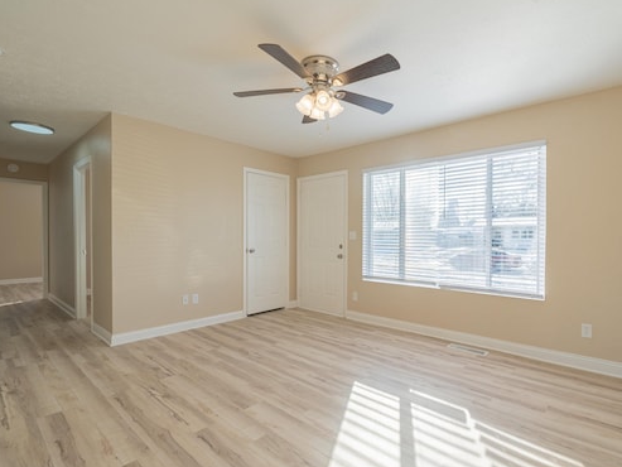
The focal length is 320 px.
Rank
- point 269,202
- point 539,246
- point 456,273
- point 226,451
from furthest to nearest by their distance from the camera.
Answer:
point 269,202 → point 456,273 → point 539,246 → point 226,451

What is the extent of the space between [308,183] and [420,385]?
143 inches

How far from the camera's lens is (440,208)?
3.76 meters

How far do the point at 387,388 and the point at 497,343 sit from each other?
1.55 metres

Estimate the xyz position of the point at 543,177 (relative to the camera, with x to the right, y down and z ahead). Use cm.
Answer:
(235, -56, 298)

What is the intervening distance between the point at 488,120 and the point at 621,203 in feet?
4.85

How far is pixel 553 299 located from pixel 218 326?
3.95 meters

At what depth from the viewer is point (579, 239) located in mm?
2721

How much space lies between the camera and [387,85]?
9.08 feet

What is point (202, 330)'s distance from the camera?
13.8ft

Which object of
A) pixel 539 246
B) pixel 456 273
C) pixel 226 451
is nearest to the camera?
pixel 226 451

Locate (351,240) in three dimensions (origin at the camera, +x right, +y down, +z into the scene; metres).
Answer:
(0.64, 0.11, 4.69)

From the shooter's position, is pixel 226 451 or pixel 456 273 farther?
pixel 456 273

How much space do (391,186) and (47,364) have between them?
4.23m

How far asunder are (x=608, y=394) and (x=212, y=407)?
119 inches

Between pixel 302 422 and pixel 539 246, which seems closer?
pixel 302 422

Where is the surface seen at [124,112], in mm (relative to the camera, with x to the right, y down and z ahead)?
(-2027, -1321, 3744)

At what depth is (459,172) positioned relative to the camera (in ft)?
11.8

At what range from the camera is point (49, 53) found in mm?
2591

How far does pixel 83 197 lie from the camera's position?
496cm

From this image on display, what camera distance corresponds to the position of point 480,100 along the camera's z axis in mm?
2973

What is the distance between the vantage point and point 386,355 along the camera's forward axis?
10.4 feet

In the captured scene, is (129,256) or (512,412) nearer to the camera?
(512,412)
